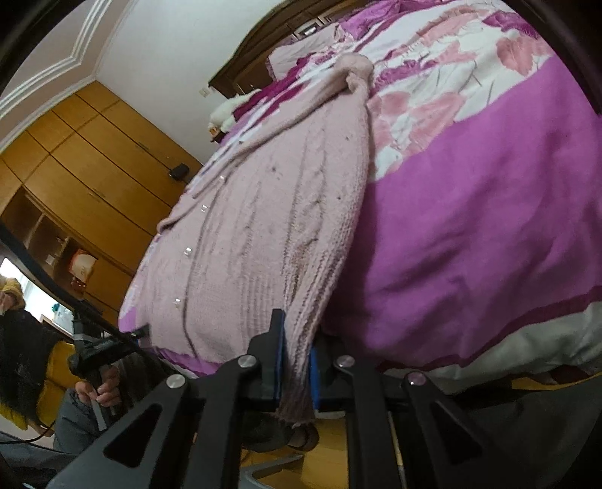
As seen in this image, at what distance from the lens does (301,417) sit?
0.281 feet

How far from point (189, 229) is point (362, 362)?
0.281 m

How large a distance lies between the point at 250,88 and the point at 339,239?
2.167 meters

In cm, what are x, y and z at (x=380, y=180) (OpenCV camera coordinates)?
(5.0, -4.3, 11.7)

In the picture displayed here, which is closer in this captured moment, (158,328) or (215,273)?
(215,273)

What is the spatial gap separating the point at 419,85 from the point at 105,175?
245.0 cm

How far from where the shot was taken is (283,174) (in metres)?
0.170

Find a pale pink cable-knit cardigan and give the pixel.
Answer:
(263, 240)

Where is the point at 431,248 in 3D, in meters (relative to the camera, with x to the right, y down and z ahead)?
(0.062, -0.004, 0.088)

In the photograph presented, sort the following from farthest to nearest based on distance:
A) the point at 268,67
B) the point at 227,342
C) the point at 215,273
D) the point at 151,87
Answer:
the point at 151,87 → the point at 268,67 → the point at 215,273 → the point at 227,342

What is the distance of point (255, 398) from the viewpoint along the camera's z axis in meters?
0.065

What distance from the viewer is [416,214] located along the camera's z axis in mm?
94

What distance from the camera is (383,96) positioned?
0.143m

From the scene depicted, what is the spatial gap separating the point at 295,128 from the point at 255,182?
0.311 feet

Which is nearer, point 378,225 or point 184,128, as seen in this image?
point 378,225

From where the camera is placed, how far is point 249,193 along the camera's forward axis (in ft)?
0.660

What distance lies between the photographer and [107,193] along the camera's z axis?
1.574m

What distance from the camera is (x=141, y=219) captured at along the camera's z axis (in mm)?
1834
